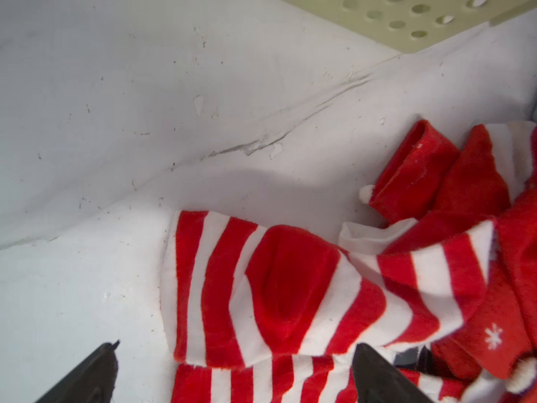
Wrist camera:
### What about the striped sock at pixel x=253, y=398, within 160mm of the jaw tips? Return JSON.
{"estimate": true}

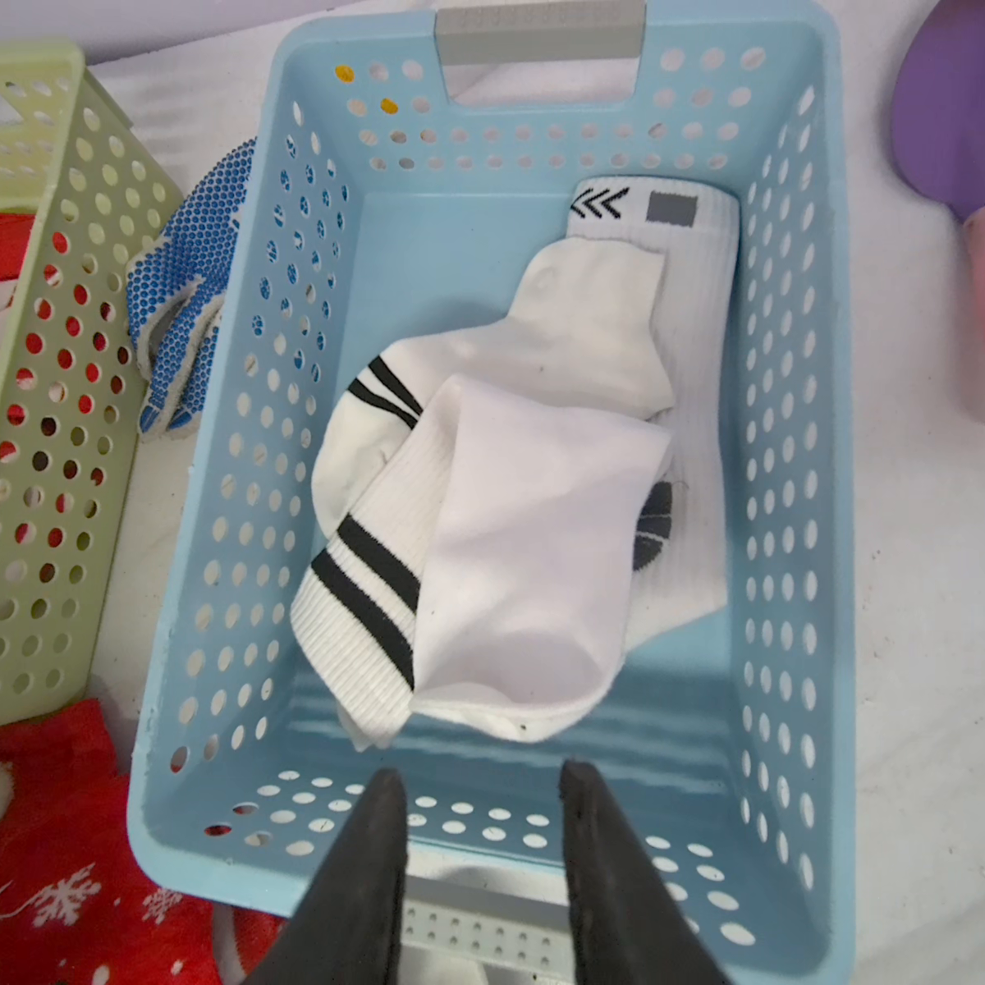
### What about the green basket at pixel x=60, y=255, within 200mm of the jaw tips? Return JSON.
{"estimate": false}

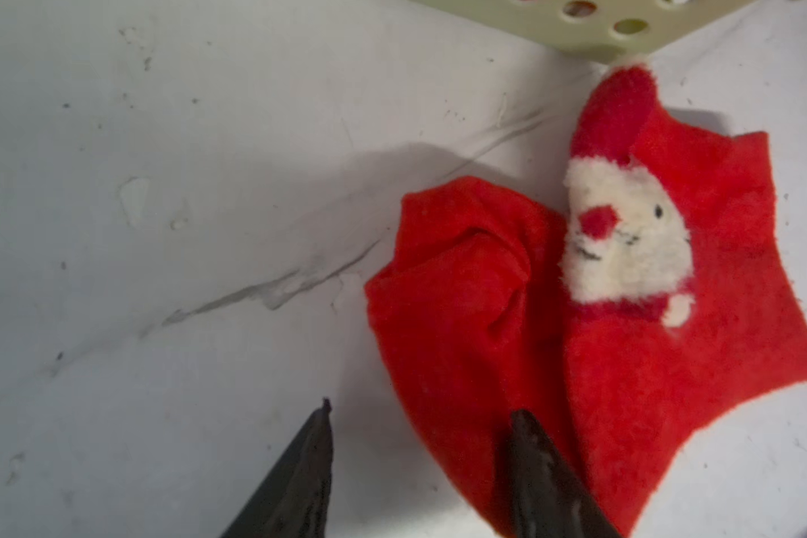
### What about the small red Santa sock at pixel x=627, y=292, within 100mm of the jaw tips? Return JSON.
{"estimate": true}

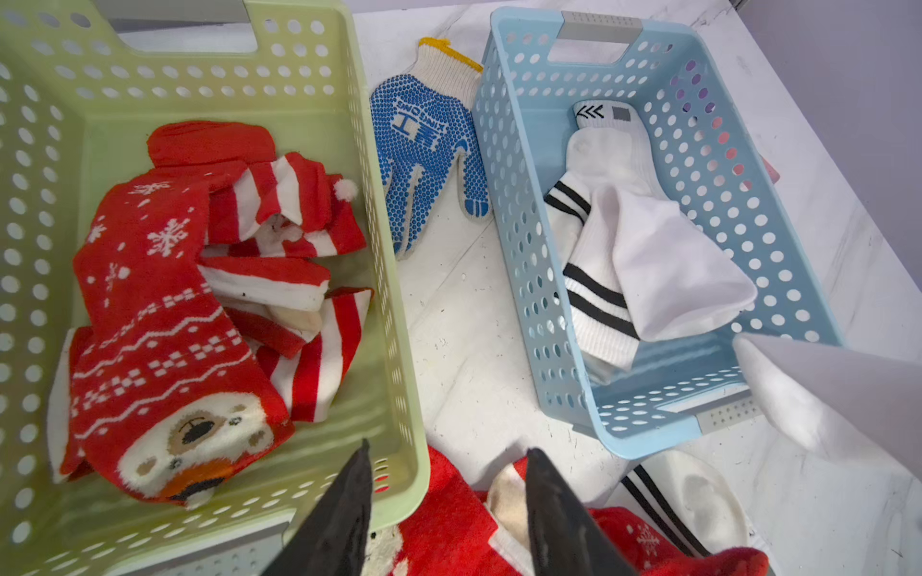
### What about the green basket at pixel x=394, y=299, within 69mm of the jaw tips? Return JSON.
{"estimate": false}

